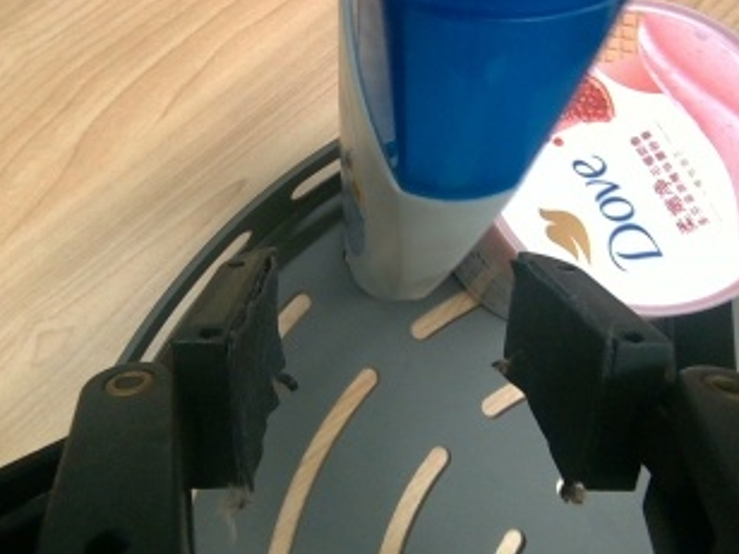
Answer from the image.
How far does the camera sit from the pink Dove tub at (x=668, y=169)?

14.8cm.

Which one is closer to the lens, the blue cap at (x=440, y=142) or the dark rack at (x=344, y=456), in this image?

The blue cap.

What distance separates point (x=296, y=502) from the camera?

19.6cm.

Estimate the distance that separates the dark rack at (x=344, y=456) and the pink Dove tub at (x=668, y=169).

14.6cm.

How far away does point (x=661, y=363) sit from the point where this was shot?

7.5cm.

